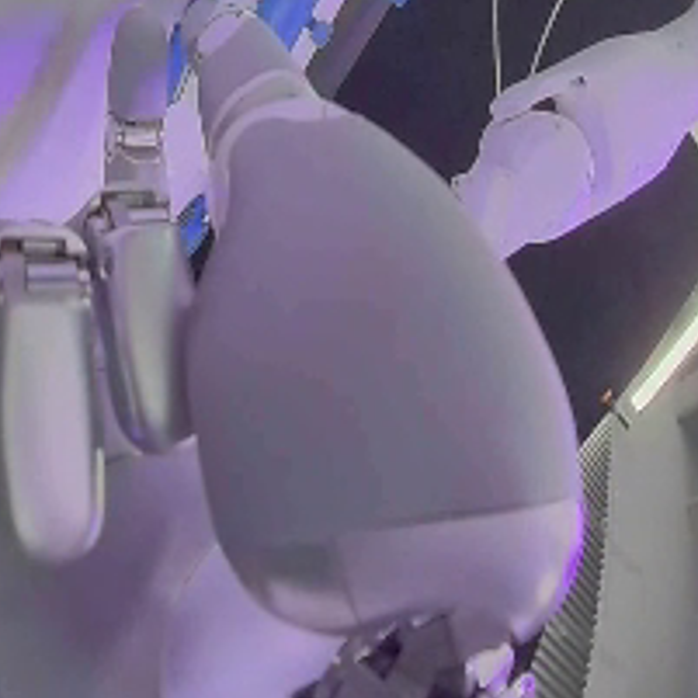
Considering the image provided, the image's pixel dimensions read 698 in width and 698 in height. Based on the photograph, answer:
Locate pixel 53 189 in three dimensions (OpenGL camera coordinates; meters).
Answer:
(-0.099, 0.040, -0.133)

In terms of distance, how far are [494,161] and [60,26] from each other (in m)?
0.326

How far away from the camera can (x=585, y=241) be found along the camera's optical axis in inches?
41.16

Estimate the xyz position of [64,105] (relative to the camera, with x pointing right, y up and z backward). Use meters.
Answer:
(-0.079, 0.052, -0.105)

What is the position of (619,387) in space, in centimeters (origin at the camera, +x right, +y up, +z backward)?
(72.0, -12.0, -120.3)

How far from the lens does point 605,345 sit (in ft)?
3.779

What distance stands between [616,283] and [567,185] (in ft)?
2.859

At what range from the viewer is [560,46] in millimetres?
673

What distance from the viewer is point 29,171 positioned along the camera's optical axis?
11.2cm

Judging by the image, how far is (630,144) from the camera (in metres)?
0.348

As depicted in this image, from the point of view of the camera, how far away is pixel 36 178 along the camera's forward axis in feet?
0.387

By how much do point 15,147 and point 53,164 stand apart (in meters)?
0.025

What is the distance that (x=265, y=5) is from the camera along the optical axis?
13.4 centimetres

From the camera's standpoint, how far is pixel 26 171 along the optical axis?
0.361 feet

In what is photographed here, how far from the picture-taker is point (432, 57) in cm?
71.6

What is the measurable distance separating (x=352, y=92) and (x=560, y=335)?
733 mm
